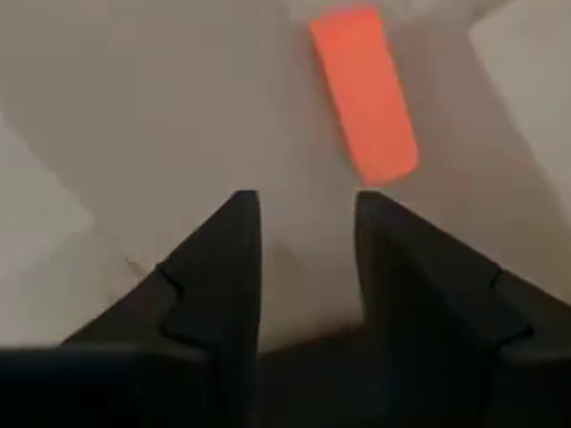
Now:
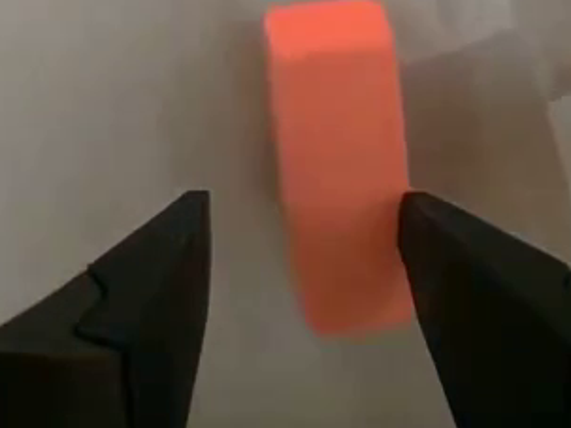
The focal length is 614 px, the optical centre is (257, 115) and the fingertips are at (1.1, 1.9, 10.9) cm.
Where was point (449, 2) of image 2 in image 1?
out of view
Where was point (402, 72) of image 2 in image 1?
[390, 47]
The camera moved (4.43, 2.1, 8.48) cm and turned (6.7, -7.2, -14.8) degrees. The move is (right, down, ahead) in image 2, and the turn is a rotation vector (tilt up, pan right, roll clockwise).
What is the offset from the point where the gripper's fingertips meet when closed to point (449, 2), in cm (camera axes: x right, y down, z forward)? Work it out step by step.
Match in image 1: out of view, so can't triangulate
Estimated depth ≈ 11.3 cm
Right of the camera = (x - centre x) * depth / focal length = (449 - 257) * 11.3 / 614 = 3.5 cm
Down from the camera = (y - centre y) * depth / focal length = (2 - 115) * 11.3 / 614 = -2.1 cm
From the fingertips = (right, down, depth) - fingertips = (3.5, -2.1, 11.3) - (1.1, 1.9, 10.9) = (2.4, -4.0, 0.4) cm
Between the fingers? no
